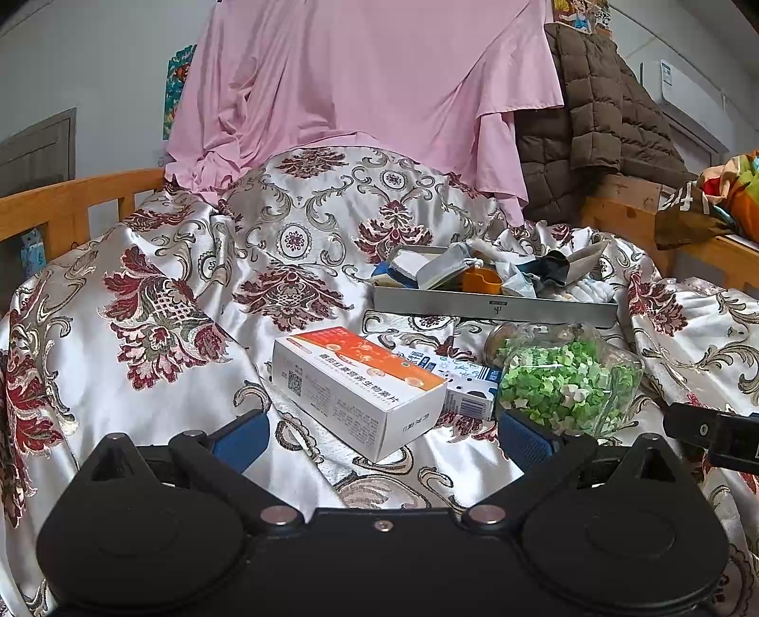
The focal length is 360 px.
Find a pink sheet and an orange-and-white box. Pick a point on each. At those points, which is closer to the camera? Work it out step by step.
Pink sheet: pixel (425, 80), depth ≈ 99.2 cm
Orange-and-white box: pixel (375, 399), depth ≈ 23.1 cm
Depths: 23.1 < 99.2
Answer: orange-and-white box
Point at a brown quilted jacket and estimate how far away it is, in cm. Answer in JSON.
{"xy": [610, 127], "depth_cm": 62.7}
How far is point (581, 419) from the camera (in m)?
0.26
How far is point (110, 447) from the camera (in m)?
0.07
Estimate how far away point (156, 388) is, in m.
0.21
